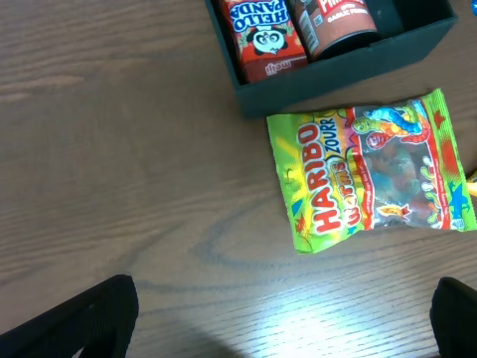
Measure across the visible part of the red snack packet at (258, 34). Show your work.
True span ≈ 5.6 cm
Edge pixels: (235, 42), (292, 23)
Span in the image = √((292 - 235)² + (42 - 23)²) = 60 px
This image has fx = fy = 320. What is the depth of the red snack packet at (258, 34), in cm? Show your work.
Depth = focal length × true span / span in the image = 320 × 5.6 / 60 = 29.9 cm
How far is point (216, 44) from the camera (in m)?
0.353
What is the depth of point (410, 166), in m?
0.305
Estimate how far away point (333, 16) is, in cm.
28.6
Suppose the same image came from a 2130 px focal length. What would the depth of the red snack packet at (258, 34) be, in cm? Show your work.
Depth = focal length × true span / span in the image = 2130 × 5.6 / 60 = 198.8 cm
